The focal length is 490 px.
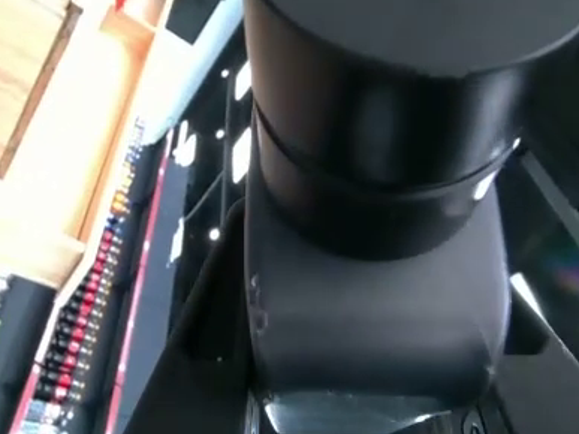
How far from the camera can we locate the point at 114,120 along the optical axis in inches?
47.13

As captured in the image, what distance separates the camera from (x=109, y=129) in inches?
46.03

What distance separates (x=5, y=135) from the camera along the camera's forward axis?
0.738 m

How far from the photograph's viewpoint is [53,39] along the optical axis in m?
0.653

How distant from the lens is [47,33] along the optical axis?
0.649 m

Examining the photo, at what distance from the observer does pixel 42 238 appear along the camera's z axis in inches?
33.63

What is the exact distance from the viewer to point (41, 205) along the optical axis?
0.899 meters

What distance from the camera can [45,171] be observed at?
96.2 cm

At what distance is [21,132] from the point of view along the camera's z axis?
0.737 metres
